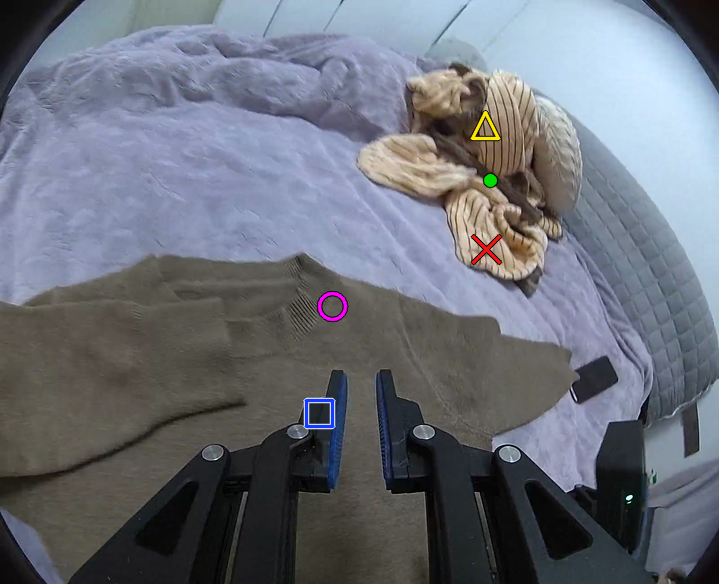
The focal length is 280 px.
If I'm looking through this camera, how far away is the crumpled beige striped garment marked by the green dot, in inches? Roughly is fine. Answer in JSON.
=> {"result_in": 20}
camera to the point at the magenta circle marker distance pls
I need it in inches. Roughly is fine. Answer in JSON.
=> {"result_in": 10}
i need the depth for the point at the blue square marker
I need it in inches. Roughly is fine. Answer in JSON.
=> {"result_in": 3}
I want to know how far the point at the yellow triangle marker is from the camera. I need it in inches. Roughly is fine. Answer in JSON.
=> {"result_in": 17}
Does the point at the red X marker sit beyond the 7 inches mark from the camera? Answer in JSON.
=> {"result": true}
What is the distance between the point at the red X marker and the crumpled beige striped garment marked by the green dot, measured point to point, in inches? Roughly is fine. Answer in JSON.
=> {"result_in": 8}
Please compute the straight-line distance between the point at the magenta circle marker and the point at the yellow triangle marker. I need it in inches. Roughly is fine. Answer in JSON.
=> {"result_in": 20}
